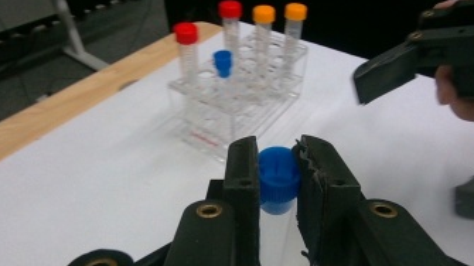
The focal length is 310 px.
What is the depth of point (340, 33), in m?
0.901
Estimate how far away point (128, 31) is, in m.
1.909
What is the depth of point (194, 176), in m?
0.316
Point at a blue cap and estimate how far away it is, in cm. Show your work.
Position in the image: (279, 170)
Opposite edges: (279, 147), (279, 212)
Apparent span = 212 - 147 = 65 px
True span ≈ 2.1 cm
Depth = focal length * true span / apparent span = 310 * 2.1 / 65 = 10.0 cm
